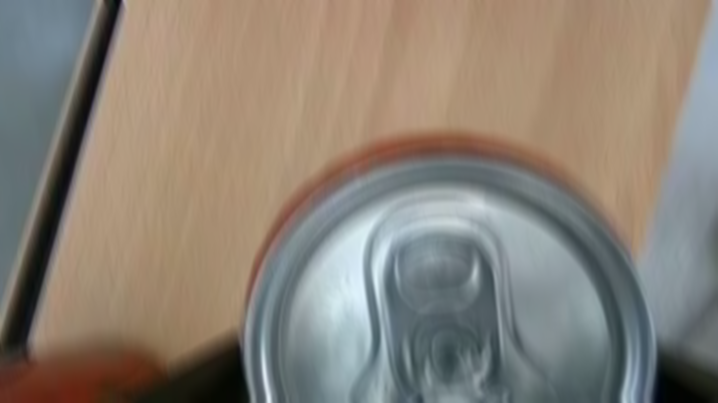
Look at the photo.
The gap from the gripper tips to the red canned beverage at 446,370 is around 3 centimetres.
